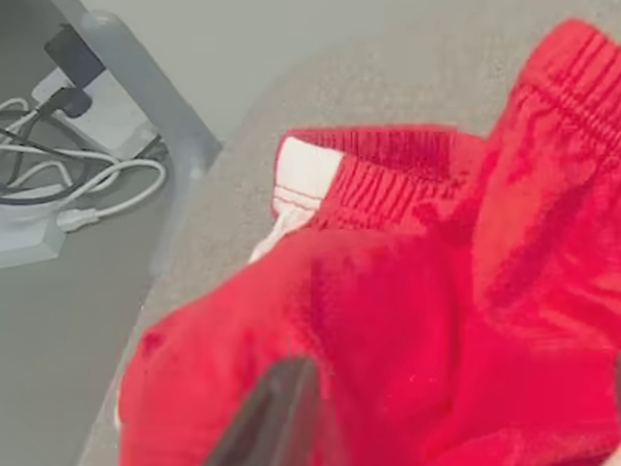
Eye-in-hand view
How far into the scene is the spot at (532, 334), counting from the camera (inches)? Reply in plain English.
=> Roughly 5.4in from the viewpoint.
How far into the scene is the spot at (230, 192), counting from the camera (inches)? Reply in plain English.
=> Roughly 12.2in from the viewpoint.
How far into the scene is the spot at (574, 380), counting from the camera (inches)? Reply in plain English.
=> Roughly 5.1in from the viewpoint.
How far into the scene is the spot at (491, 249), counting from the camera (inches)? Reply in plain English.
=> Roughly 5.7in from the viewpoint.
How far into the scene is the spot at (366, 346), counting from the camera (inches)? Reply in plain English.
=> Roughly 5.4in from the viewpoint.
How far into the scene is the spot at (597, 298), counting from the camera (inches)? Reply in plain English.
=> Roughly 5.6in from the viewpoint.
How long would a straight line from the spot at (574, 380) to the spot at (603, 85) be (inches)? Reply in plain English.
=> ~2.5in
